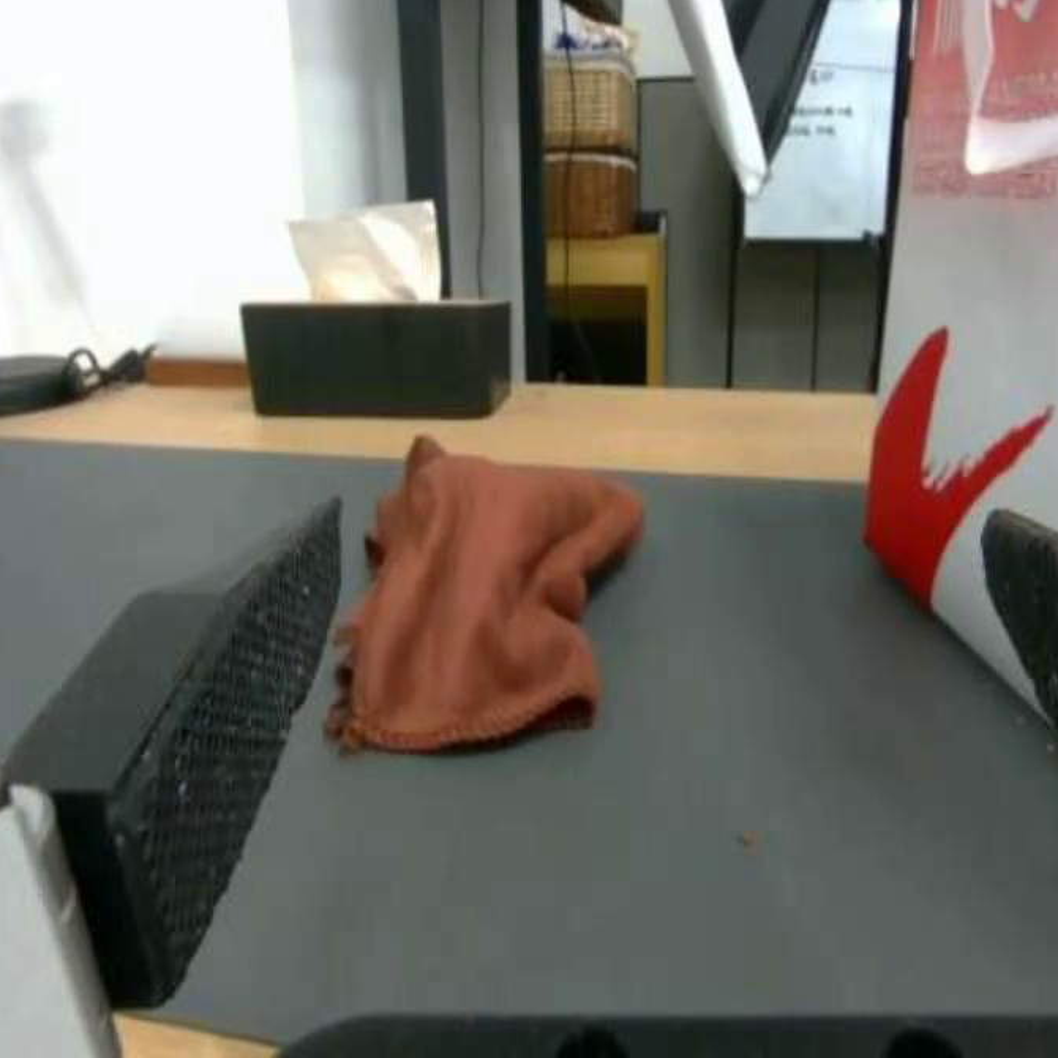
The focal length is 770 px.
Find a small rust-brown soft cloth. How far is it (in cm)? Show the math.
Location: (468, 645)
Endpoints: (449, 747), (520, 467)
Size in pixels = sqrt((520 - 449)**2 + (747 - 467)**2) = 289 px
True size ~ 11.5 cm
Distance = focal length * true size / size in pixels = 770 * 11.5 / 289 = 30.6 cm
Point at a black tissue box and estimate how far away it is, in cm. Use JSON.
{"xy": [379, 360], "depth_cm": 68.7}
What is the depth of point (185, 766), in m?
0.079
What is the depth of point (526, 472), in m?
0.358
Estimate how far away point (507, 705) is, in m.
0.278
